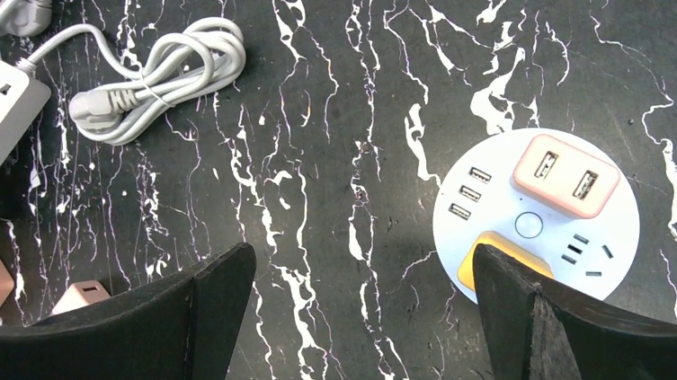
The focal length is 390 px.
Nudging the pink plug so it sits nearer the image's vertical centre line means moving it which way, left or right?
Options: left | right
left
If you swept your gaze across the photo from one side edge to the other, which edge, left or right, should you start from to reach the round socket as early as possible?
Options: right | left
right
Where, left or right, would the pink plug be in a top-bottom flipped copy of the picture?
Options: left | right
right
